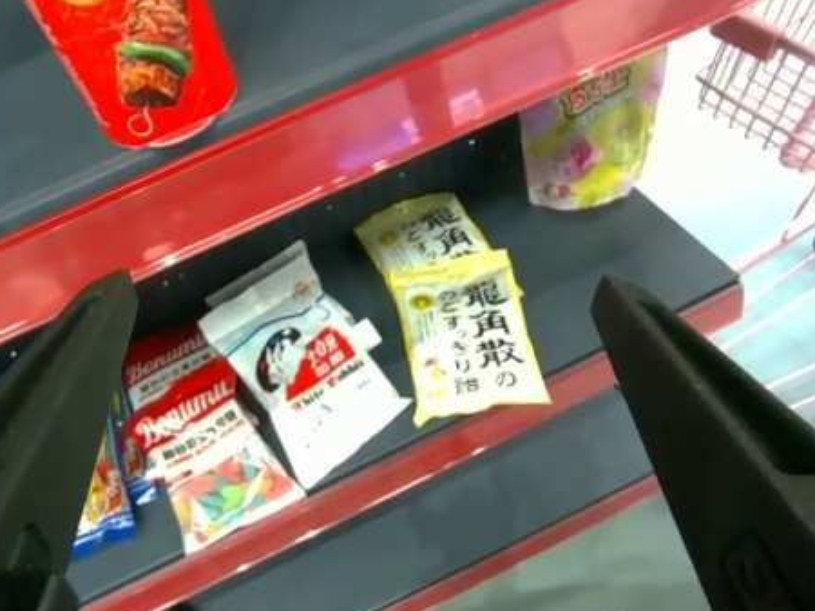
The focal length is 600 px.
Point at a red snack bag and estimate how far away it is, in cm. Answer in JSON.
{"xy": [198, 437], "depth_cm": 60.8}
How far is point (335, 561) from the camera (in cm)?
94.2
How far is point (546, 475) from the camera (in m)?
0.957
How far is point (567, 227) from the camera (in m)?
0.716
